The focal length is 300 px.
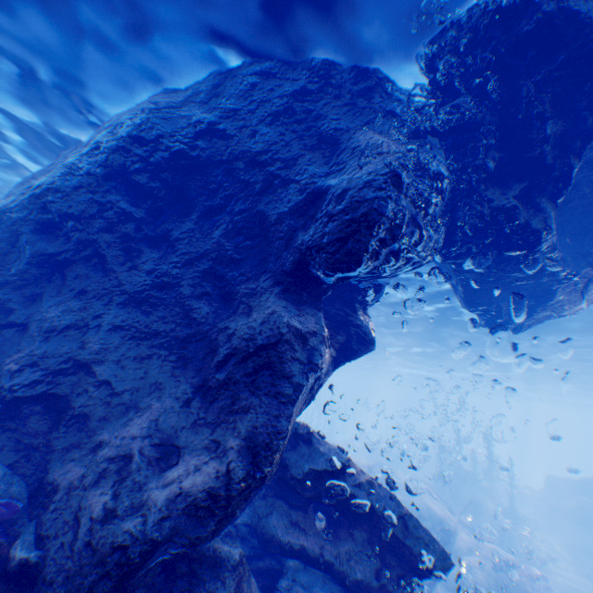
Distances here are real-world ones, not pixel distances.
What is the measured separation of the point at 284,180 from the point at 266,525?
22.1ft

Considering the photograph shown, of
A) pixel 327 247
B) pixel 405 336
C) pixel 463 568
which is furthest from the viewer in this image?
pixel 405 336

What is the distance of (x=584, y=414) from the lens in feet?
183

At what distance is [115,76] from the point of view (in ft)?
24.4

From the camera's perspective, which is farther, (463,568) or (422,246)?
(463,568)

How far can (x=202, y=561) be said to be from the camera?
434cm

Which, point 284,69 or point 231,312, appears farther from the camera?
point 284,69

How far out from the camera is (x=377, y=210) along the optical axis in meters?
4.46

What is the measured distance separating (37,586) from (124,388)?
2.49m

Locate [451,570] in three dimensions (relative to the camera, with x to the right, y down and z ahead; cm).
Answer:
(718, 1268, 1373)

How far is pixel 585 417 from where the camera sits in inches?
2356

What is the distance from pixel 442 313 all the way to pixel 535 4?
16.5 meters

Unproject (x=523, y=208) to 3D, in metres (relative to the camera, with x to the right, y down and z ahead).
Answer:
(4.44, -1.73, 5.81)

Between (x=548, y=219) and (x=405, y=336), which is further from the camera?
(x=405, y=336)

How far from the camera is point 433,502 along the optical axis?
17.6 meters

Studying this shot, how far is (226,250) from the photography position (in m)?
6.13

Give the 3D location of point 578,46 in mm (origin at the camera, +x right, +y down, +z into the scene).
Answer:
(4375, -3872, 4598)

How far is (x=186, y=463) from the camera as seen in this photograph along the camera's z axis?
420 centimetres

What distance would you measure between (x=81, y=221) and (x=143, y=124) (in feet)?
7.89

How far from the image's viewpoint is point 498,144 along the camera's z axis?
5.78 metres

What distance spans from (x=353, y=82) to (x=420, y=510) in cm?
2027

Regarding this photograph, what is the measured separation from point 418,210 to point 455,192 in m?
1.69

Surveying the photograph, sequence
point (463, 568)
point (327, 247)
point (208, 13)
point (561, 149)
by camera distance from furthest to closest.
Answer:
point (463, 568) > point (208, 13) > point (561, 149) > point (327, 247)
